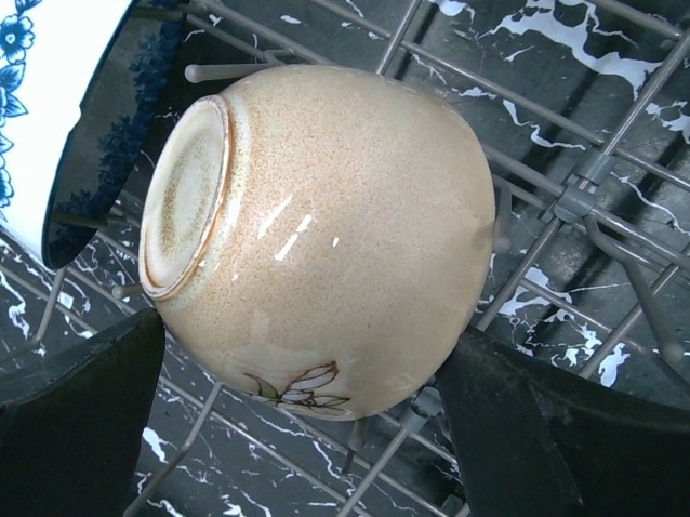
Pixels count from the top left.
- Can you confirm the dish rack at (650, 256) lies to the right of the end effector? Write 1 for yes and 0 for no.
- 1
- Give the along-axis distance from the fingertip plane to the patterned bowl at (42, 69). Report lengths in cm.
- 3.2 cm.
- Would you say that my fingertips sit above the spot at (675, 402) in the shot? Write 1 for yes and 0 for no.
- 1.
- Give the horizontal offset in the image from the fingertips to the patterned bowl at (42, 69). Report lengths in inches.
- Left 2.5 in.
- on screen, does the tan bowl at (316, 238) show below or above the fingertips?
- Above.
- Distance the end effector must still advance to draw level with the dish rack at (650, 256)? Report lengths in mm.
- 51 mm.
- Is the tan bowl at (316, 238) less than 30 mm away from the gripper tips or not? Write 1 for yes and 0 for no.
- 0
